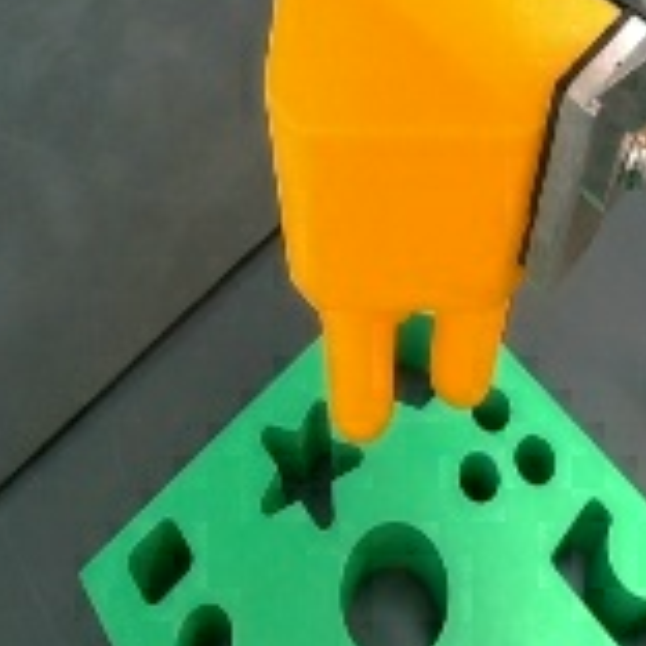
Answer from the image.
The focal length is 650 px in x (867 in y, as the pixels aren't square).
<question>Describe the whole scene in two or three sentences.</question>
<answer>An orange two-pronged gripper reaches down from the top of the view over a green board with cut-out holes, including a star, a large round hole and several smaller ones. A grey metallic part is visible at the upper right. The board lies on a dark grey surface crossed by a thin diagonal line on the left.</answer>
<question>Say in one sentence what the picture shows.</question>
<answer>An orange gripper with two rounded prongs is positioned over a green board that has holes of various shapes.</answer>
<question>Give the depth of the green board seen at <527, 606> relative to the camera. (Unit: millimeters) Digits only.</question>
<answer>307</answer>
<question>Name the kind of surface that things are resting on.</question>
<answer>A dark grey, flat surface</answer>
